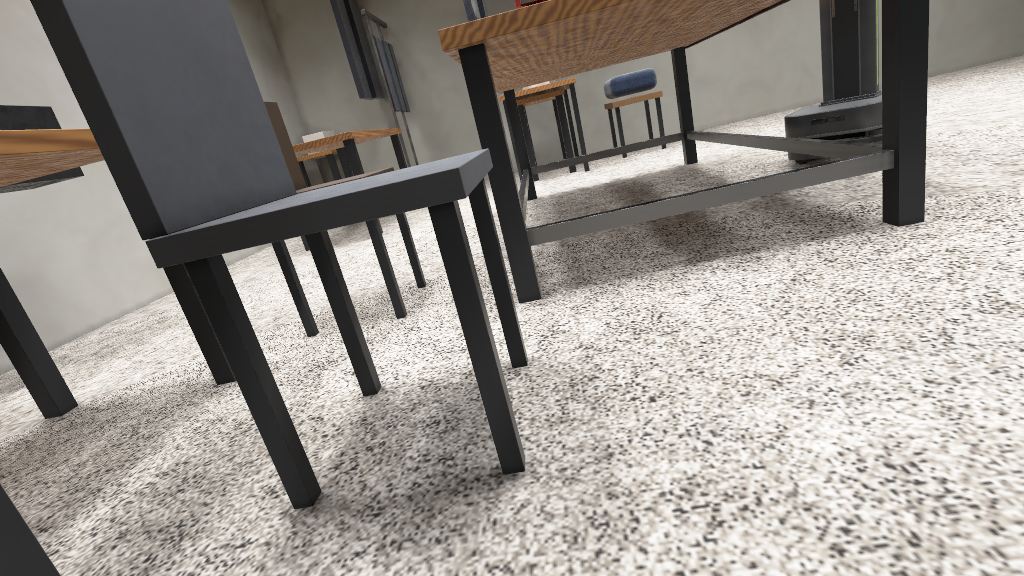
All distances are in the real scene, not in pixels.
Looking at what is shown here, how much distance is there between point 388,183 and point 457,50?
855mm

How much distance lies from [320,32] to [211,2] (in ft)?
16.88

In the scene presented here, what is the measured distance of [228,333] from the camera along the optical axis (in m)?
0.74

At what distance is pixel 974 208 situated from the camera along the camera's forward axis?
141.9 cm

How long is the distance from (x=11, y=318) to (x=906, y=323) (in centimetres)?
224.5

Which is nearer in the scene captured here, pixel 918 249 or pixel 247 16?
pixel 918 249

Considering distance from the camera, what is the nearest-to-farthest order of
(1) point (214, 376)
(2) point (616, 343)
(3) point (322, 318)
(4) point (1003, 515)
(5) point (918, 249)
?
(4) point (1003, 515)
(2) point (616, 343)
(5) point (918, 249)
(1) point (214, 376)
(3) point (322, 318)

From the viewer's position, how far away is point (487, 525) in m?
0.70

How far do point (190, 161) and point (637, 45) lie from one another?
2170mm

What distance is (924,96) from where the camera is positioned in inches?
51.52

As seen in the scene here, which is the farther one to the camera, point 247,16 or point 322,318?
point 247,16

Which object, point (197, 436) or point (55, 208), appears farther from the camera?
point (55, 208)

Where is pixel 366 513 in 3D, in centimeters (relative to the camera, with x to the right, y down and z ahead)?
(-22.8, 35.4, 78.7)

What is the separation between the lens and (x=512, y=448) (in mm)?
781

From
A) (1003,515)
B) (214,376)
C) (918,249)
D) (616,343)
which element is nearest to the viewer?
(1003,515)

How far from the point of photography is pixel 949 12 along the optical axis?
5015 millimetres

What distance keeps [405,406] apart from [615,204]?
189.0cm

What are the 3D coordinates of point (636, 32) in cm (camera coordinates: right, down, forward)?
(46.6, -95.6, 187.7)

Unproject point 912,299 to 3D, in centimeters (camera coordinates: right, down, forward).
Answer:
(81.7, 2.3, 102.3)

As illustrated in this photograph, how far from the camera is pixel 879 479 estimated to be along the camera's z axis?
2.054 feet

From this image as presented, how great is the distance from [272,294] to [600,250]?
1.66m

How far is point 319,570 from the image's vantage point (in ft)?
2.29

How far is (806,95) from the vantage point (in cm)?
531.0
